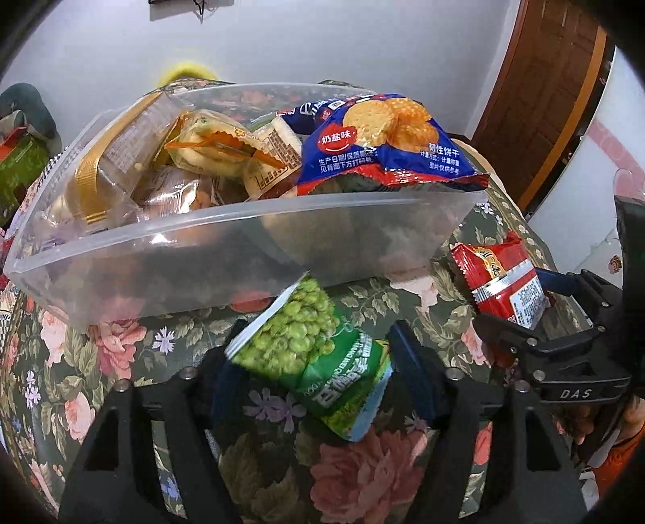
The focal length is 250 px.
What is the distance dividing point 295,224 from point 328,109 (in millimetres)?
65

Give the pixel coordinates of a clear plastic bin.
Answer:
(250, 258)

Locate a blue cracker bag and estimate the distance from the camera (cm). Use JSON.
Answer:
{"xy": [379, 141], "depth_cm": 8.8}

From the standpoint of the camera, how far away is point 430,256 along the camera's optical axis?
0.156 metres

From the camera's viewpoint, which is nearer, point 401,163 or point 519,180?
point 401,163

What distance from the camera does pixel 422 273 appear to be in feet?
0.528

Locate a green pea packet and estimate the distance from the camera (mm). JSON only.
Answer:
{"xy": [315, 359], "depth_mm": 93}

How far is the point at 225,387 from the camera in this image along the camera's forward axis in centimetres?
7.3

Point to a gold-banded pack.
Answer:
[105, 169]

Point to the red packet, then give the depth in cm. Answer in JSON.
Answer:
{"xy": [504, 278], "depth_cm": 14.1}

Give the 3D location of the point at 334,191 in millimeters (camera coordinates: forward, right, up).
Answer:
(94, 4, 27)

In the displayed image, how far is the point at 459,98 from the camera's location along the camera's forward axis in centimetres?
141.6

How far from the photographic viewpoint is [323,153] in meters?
0.093

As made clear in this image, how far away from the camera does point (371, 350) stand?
0.100 m

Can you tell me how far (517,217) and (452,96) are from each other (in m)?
1.837

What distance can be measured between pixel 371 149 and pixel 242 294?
0.092m

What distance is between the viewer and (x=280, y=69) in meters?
1.015

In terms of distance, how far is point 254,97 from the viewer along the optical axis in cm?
16.5

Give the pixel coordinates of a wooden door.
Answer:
[548, 93]

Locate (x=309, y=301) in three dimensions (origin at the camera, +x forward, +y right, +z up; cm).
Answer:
(10.8, -0.6, -1.8)

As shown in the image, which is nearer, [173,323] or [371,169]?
[371,169]

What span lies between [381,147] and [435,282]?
0.350 feet

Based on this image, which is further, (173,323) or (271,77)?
(271,77)
